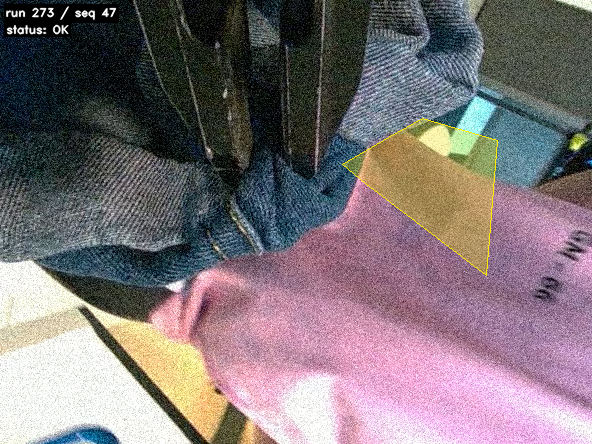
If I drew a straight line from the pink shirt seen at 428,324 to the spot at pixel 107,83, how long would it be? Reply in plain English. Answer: Roughly 237 mm.
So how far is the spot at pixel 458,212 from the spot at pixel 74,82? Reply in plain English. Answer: roughly 291 mm
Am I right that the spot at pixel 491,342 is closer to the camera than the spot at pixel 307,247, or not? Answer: Yes
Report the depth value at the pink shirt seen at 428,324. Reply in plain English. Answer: 277 mm from the camera.
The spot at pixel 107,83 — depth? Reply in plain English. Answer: It's about 112 mm away.
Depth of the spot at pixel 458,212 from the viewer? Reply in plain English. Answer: Roughly 334 mm from the viewpoint.
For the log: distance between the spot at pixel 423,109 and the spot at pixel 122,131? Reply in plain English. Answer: About 75 mm.
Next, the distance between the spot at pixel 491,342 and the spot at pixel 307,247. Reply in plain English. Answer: Looks like 143 mm.
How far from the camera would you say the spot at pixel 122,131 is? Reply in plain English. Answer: Depth: 106 mm.
